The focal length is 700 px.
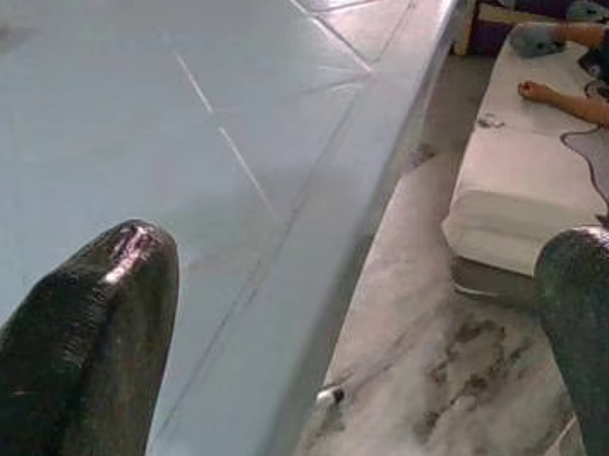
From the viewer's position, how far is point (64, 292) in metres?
0.077

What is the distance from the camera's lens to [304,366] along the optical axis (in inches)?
9.15

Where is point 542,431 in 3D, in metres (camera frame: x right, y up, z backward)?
(0.373, -0.318, -1.099)

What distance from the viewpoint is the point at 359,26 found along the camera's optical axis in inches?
18.71

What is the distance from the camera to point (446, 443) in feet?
3.541

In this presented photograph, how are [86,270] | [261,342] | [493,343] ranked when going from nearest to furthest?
[86,270]
[261,342]
[493,343]

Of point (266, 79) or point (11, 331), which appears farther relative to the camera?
point (266, 79)

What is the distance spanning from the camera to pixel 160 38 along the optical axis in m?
0.458

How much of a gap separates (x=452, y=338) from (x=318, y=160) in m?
0.974

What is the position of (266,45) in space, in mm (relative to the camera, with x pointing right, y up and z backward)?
(-25, 118, -447)

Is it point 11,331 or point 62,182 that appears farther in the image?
point 62,182

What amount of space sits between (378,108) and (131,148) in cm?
13.2

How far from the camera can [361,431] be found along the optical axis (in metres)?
1.094

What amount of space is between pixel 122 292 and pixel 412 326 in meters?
1.217

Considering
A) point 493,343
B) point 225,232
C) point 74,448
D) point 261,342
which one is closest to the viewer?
point 74,448

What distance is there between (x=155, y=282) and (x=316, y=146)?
0.841 ft

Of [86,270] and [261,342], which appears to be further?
[261,342]

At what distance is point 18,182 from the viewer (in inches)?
12.49

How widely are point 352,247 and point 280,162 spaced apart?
0.233 feet

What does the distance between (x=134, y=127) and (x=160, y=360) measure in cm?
27.9

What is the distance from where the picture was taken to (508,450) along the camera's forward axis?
1071 millimetres

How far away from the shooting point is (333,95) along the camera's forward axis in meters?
0.390

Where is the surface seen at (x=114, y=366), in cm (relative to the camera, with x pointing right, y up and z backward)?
(-2.0, -1.4, -7.2)
